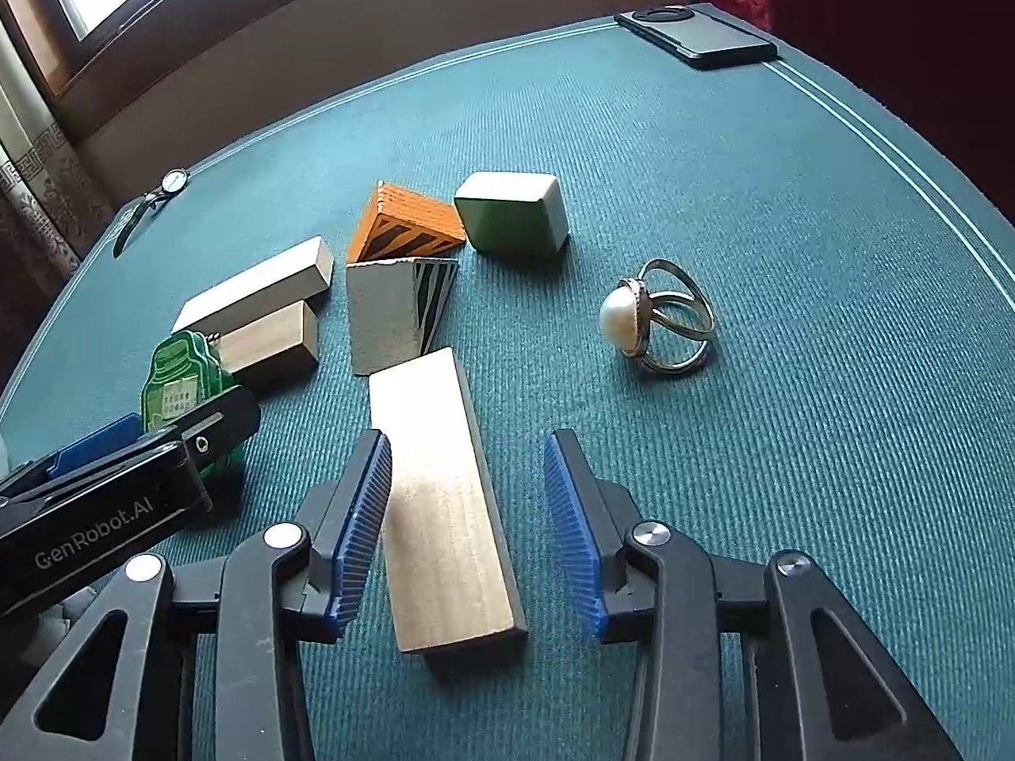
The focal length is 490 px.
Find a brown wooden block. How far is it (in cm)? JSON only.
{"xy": [267, 353], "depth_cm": 19.0}
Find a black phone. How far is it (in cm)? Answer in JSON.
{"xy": [699, 38], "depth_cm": 30.2}
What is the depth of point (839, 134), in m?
0.195
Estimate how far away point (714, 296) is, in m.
0.157
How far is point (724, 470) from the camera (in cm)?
11.7
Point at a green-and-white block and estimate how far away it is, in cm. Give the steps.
Location: (514, 213)
Opposite edges: (459, 214), (565, 214)
Size in the image = 565 - 459 = 106 px
Real size: about 4.3 cm
Depth = focal length * real size / size in the image = 490 * 4.3 / 106 = 19.9 cm
